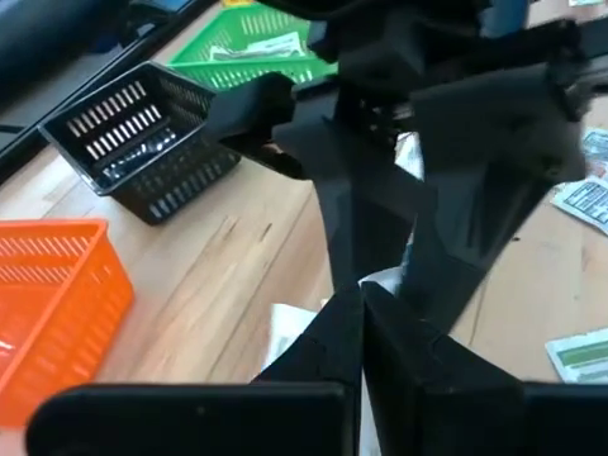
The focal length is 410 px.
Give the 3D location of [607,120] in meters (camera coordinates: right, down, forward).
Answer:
(0.200, -0.071, 0.259)

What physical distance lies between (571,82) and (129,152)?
14.85 inches

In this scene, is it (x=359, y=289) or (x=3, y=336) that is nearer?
(x=359, y=289)

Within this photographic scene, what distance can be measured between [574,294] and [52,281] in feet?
1.053

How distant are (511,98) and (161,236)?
257mm

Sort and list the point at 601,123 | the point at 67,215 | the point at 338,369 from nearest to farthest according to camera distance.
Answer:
the point at 338,369, the point at 601,123, the point at 67,215

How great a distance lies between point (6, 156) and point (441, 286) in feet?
1.545

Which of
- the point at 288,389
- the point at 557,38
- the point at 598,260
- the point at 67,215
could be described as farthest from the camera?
the point at 67,215

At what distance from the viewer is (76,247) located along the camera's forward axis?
0.254 meters

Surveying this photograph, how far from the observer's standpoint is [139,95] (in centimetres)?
39.2

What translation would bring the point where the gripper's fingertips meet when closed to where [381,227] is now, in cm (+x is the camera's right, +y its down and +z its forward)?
(1.3, -2.0, 4.1)

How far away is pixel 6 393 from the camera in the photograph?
0.611ft

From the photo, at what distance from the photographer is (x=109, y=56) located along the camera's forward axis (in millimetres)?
610

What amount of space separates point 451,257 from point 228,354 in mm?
143

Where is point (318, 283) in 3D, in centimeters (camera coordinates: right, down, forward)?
(0.9, 3.2, 23.7)

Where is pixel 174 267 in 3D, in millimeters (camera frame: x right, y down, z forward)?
(-86, 27, 277)

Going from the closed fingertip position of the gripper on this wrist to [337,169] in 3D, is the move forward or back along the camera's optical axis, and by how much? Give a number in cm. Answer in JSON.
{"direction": "forward", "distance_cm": 3.6}

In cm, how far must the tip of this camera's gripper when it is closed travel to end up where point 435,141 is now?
5.2

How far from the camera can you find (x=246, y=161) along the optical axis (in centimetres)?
33.6

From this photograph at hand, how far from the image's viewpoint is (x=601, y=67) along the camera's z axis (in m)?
0.091

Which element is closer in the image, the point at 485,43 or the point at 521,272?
the point at 485,43

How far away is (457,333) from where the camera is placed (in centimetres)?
19.4

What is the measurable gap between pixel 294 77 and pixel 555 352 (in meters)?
0.259

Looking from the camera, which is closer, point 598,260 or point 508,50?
point 508,50

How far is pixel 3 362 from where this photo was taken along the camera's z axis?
26.0cm

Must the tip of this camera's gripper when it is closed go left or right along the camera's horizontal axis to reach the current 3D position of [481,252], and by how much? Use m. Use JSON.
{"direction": "right", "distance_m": 0.040}

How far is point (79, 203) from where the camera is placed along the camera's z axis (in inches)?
14.21
